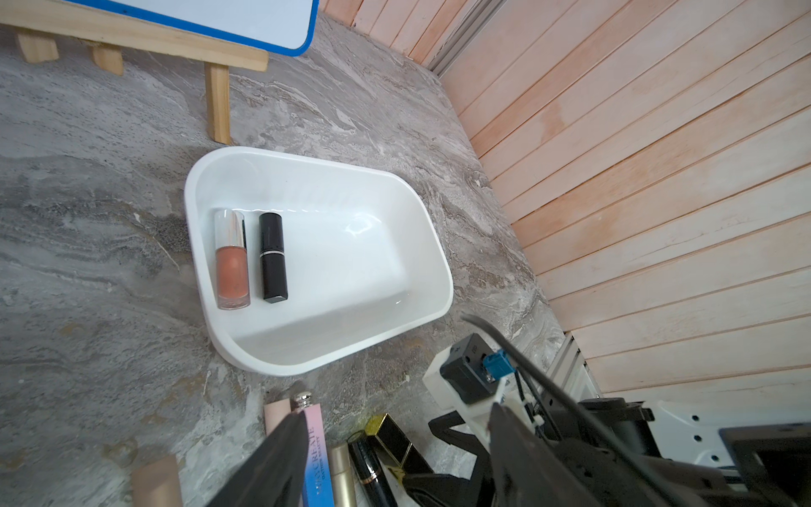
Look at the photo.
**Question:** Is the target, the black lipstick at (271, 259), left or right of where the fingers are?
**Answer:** left

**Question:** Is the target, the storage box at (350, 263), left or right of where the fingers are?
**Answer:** left

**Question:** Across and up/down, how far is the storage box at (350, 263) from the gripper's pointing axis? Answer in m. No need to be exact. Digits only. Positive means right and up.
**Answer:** (-0.05, -0.06)

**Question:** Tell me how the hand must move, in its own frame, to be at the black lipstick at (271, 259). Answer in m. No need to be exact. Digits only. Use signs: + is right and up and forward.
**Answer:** (-0.11, -0.02, 0.15)

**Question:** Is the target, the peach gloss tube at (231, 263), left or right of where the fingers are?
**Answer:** left

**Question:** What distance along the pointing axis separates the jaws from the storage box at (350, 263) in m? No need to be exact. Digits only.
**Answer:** 0.22

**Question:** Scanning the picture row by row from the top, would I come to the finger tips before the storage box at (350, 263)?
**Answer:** no

